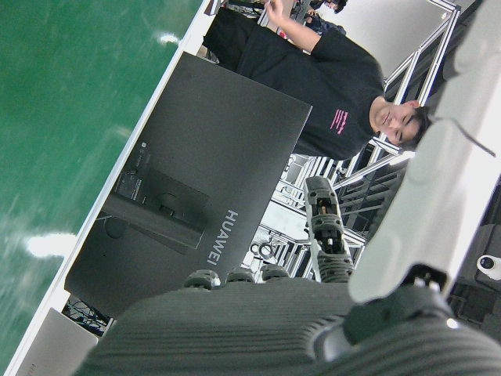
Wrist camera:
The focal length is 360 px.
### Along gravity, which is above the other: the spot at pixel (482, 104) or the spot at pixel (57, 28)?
the spot at pixel (482, 104)

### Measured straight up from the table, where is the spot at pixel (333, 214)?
14.1 cm

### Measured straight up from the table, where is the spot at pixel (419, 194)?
11.5 cm

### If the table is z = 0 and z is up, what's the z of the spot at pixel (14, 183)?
0.0 cm

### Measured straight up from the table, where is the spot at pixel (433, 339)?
12.2 cm

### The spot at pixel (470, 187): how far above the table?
12.2 cm

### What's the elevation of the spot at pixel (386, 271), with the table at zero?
11.6 cm

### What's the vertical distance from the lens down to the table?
8.1 cm

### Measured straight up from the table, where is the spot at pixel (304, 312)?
11.0 cm

